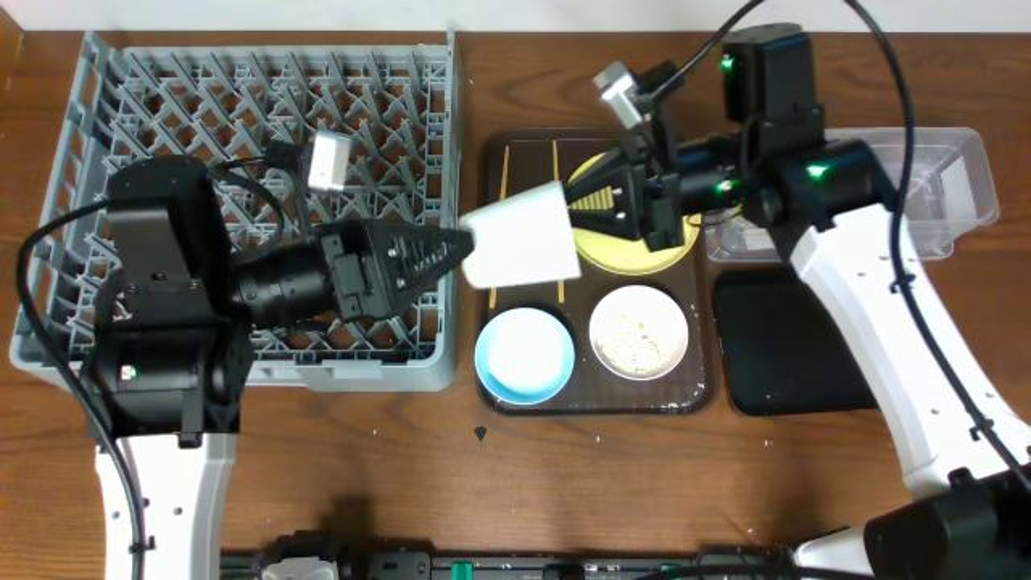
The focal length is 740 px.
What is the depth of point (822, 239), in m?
0.477
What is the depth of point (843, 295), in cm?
47.6
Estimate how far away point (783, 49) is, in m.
0.505
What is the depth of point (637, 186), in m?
0.563
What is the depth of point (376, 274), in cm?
47.3
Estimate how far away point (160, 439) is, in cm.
41.2
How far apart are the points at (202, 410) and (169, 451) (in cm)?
2.8
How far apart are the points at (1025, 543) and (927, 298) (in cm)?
15.8
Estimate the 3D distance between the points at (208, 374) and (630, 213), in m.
0.331
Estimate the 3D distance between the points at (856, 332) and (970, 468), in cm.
10.3
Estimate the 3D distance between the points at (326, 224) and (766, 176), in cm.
31.3
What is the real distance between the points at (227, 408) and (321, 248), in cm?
11.4
